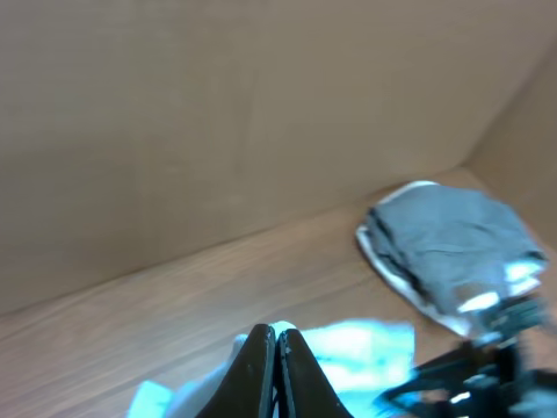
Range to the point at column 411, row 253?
~65 cm

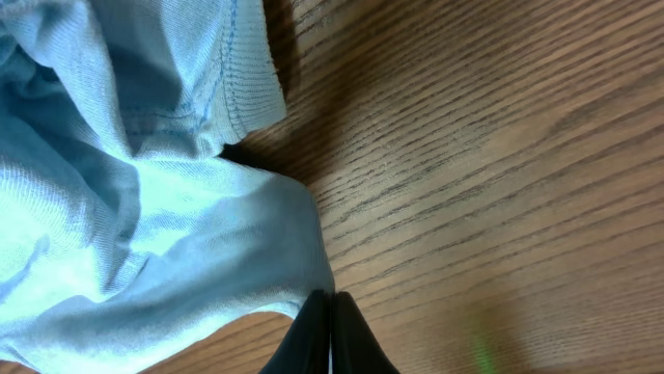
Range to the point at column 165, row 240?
~14 cm

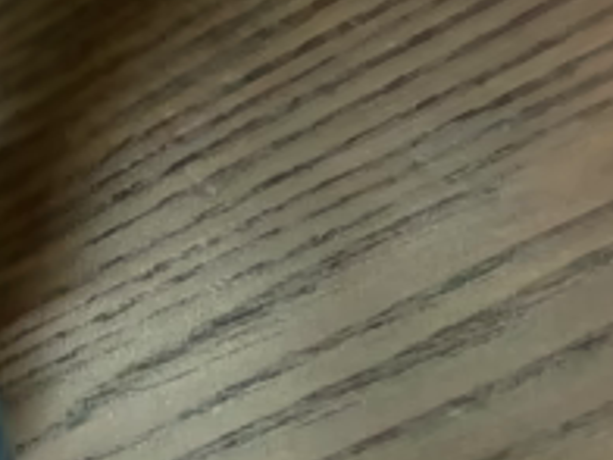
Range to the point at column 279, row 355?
~13 cm

